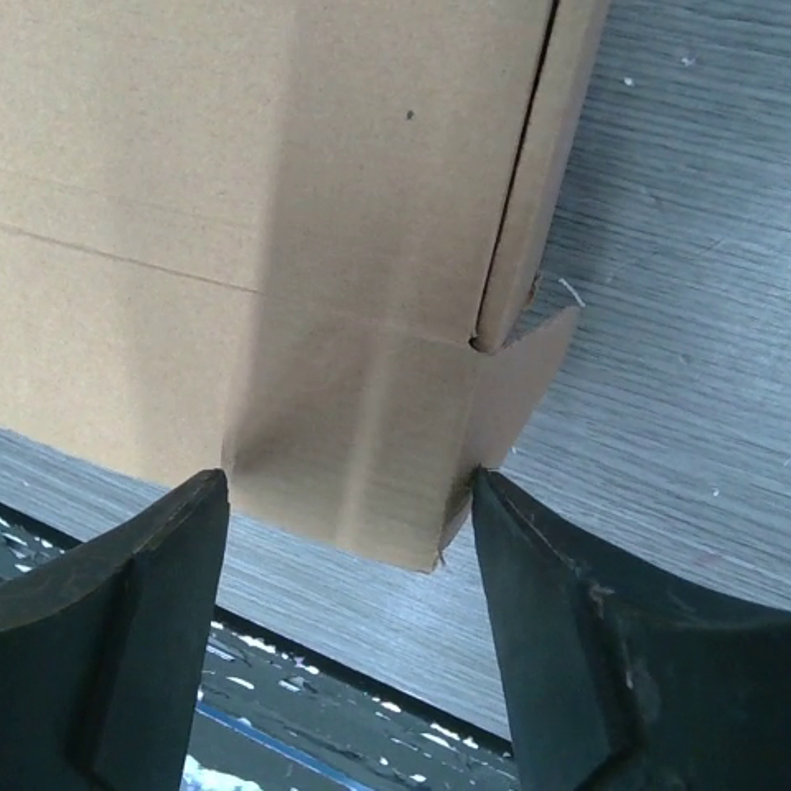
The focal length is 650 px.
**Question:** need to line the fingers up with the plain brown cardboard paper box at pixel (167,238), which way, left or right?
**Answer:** Left.

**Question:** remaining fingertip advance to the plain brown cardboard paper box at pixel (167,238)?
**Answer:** 27 millimeters.

